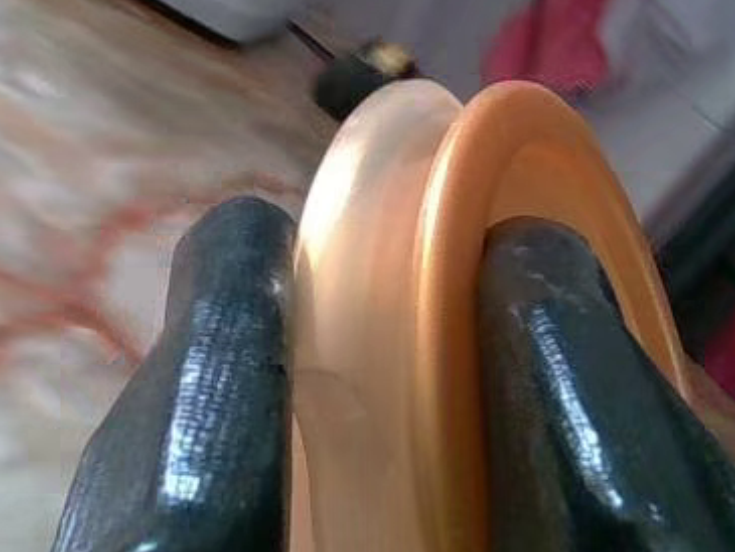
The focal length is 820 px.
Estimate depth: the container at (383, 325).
The depth is 8.6 cm.
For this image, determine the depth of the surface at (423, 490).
Looks like 7.9 cm.
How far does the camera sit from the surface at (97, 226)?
33.5 cm, roughly.
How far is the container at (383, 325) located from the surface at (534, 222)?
Around 2.3 cm.
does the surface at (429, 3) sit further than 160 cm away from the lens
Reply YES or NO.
NO
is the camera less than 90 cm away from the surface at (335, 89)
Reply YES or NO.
YES
